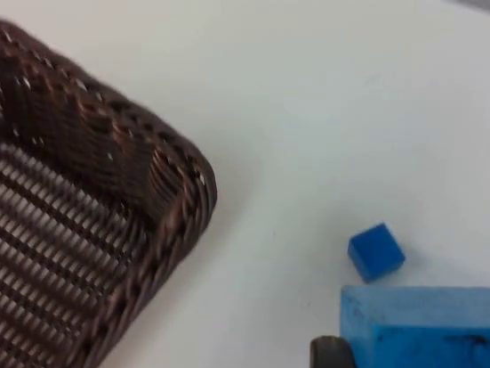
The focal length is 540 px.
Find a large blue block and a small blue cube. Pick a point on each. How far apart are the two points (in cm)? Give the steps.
Large blue block: pixel (442, 356), depth ≈ 8.6 cm
Small blue cube: pixel (376, 251), depth ≈ 37.6 cm
Gap in the image plane ≈ 5.5 cm
Depth gap = 37.6 - 8.6 = 29.0 cm
Distance = sqrt(gap in the image plane^2 + depth gap^2) = sqrt(5.5^2 + 29.0^2) = 29.5 cm
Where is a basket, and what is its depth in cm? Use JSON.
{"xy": [77, 223], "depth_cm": 41.2}
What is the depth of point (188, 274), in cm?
40.8
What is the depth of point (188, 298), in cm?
40.1
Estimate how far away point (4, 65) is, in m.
0.364
